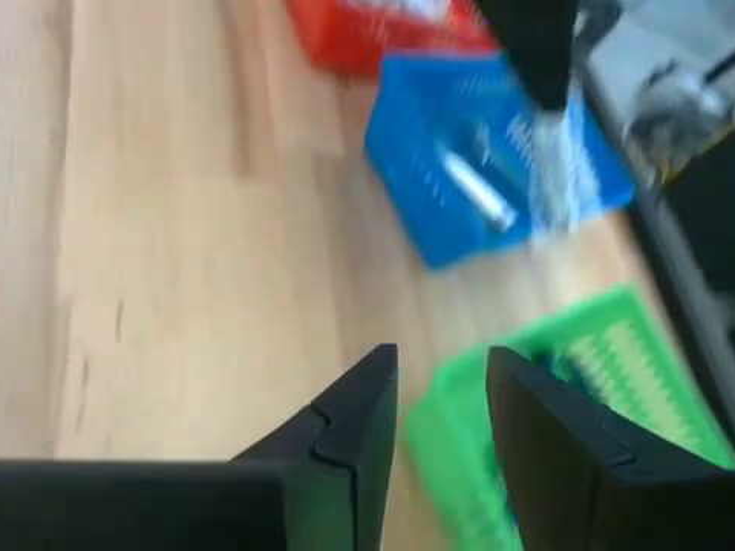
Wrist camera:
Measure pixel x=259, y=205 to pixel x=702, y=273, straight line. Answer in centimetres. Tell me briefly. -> Straight-line distance, pixel x=259, y=205 to pixel x=702, y=273: 233.5 centimetres.
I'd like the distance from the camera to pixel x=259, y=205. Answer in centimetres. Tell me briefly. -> Pixel x=259, y=205 appears at a camera distance of 24.8 centimetres.
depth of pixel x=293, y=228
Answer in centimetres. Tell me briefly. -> Pixel x=293, y=228 has a depth from the camera of 25.1 centimetres.
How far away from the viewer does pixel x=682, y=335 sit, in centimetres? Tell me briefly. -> The estimated depth of pixel x=682, y=335 from the camera is 35.7 centimetres.
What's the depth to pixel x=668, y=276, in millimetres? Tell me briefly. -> From the viewpoint of this photo, pixel x=668, y=276 is 372 millimetres away.
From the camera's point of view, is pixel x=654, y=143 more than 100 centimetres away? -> Yes.
